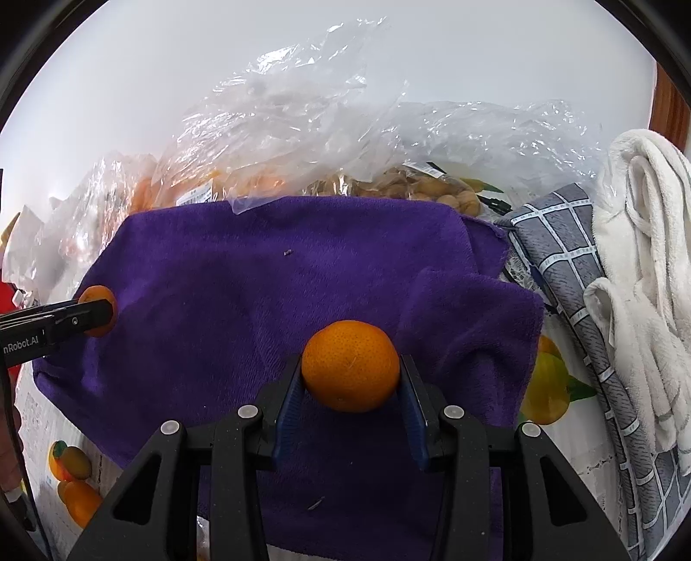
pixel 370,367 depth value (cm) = 9.7
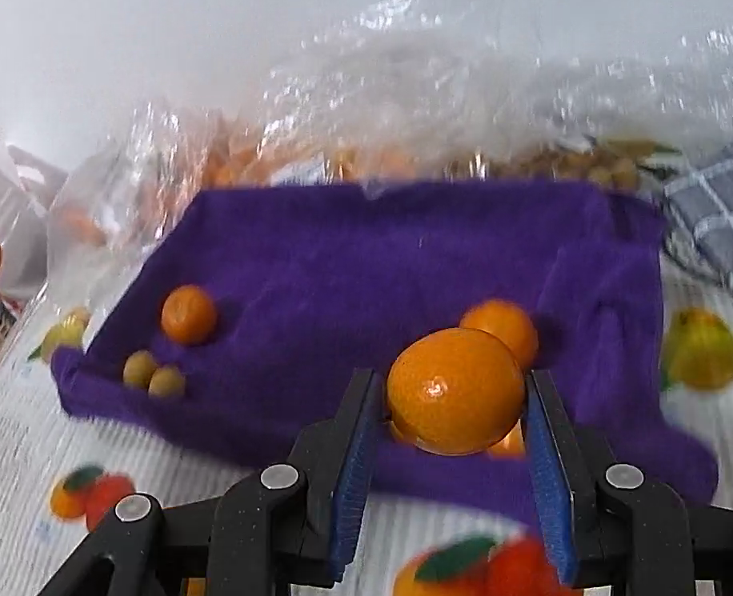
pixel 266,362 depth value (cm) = 31.0
